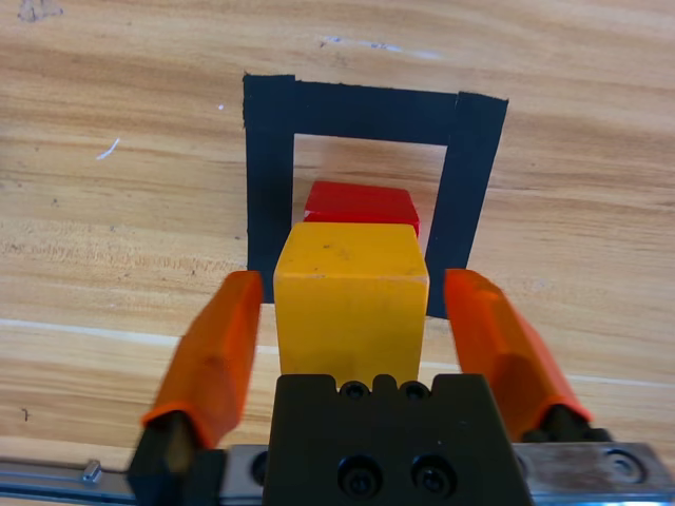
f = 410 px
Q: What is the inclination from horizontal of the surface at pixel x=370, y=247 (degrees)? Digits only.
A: 84
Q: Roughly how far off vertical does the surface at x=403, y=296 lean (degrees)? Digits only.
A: 87
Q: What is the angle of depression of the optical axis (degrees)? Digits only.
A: 65
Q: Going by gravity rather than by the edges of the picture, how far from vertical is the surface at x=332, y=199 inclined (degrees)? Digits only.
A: 1
